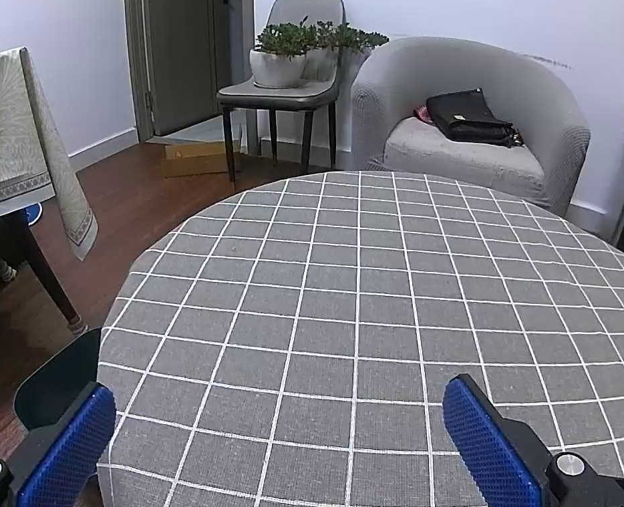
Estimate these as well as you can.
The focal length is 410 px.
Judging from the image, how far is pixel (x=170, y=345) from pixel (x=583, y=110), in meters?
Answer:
1.754
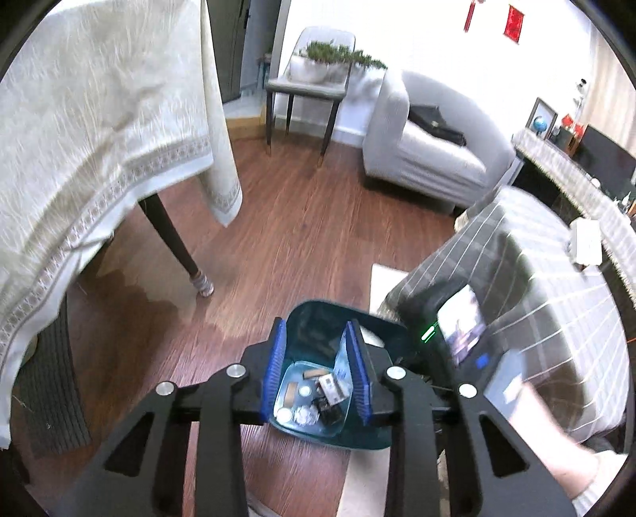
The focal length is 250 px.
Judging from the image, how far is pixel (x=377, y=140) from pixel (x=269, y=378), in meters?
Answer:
1.104
